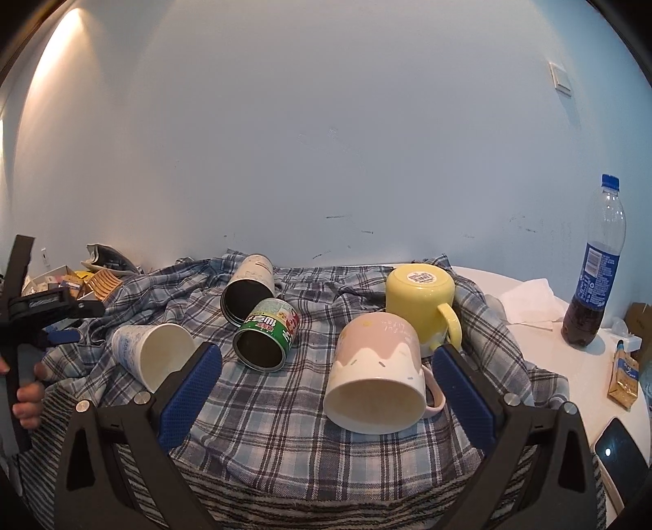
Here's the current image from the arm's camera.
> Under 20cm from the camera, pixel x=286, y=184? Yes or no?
No.
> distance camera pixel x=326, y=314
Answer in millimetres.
366
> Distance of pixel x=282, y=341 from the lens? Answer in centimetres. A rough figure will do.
27
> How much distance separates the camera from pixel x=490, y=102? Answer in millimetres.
383
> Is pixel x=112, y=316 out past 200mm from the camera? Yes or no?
Yes.
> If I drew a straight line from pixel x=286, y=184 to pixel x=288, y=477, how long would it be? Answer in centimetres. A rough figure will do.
50
